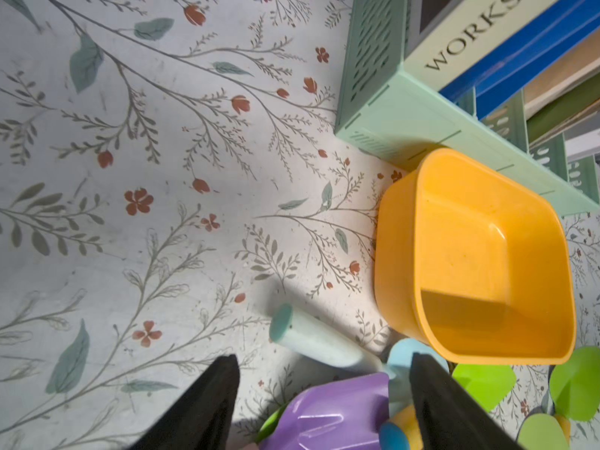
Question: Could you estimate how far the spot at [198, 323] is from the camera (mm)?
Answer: 176 mm

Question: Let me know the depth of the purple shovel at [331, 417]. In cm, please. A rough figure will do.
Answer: 18 cm

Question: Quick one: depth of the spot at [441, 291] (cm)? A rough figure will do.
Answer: 27 cm

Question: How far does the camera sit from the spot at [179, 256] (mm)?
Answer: 179 mm

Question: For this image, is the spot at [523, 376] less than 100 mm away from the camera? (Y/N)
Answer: N

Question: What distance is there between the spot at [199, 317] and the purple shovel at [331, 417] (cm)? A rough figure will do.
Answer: 11 cm

